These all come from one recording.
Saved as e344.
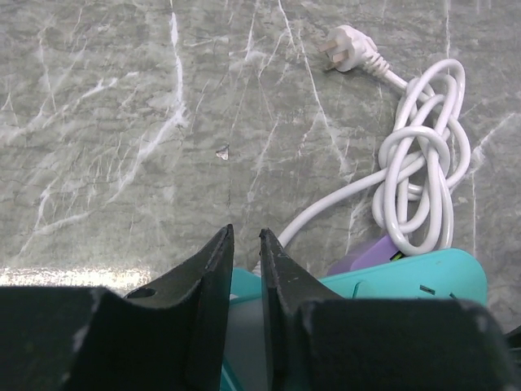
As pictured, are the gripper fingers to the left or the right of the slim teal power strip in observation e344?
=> left
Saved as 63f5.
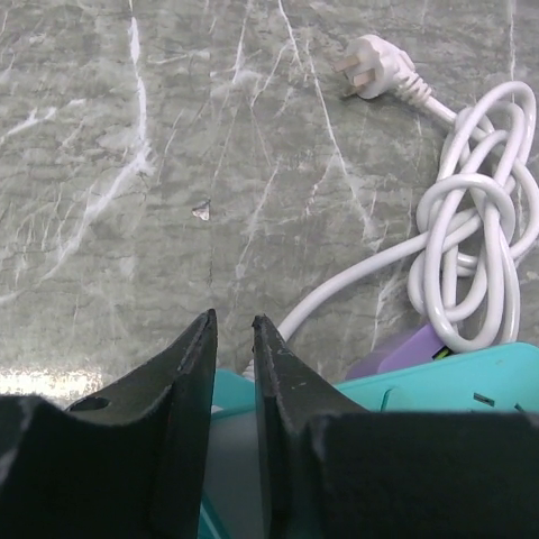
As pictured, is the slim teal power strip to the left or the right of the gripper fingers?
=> right
